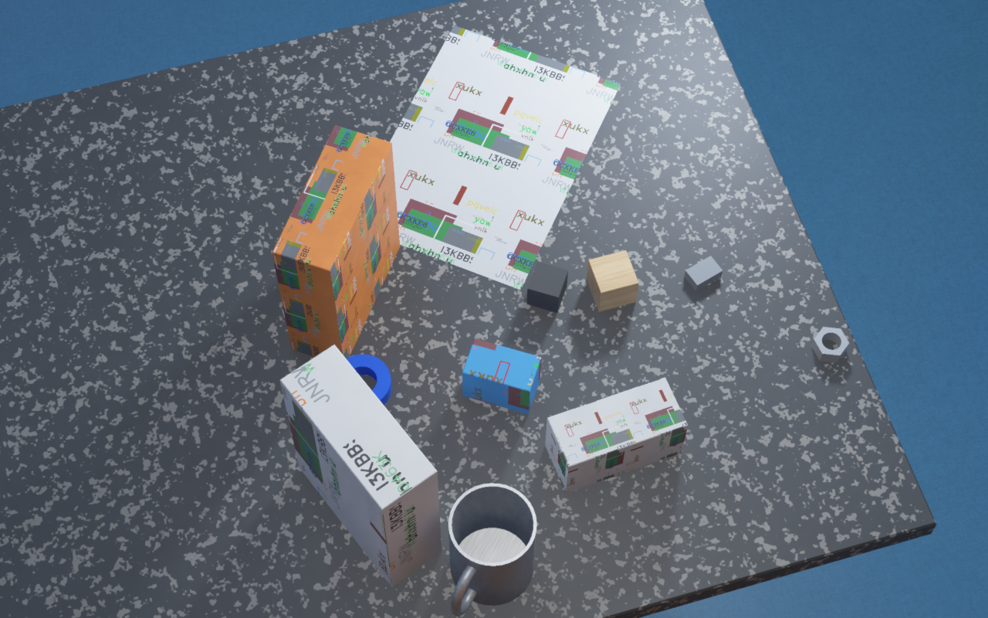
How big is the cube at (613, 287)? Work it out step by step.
Physical size ≈ 5.6 cm
Opposite edges: (605, 255), (619, 306)
Apparent size = sqrt((619 - 605)^2 + (306 - 255)^2) = 53 px
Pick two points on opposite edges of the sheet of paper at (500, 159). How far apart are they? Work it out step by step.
Physical size ≈ 20.9 cm
Opposite edges: (406, 113), (567, 192)
Apparent size = sqrt((567 - 406)^2 + (192 - 113)^2) = 179 px
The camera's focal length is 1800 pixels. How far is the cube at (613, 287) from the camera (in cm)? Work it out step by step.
Depth = focal length * physical size / apparent size = 1800 * 5.6 / 53 = 190.2 cm
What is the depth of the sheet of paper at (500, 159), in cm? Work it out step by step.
Depth = focal length * physical size / apparent size = 1800 * 20.9 / 179 = 210.2 cm
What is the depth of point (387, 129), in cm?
204.0
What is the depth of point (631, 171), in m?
2.014
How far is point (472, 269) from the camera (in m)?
1.951
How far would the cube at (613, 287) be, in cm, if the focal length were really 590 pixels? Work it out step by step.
Depth = focal length * physical size / apparent size = 590 * 5.6 / 53 = 62.3 cm
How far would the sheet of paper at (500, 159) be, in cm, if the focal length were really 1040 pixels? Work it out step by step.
Depth = focal length * physical size / apparent size = 1040 * 20.9 / 179 = 121.4 cm
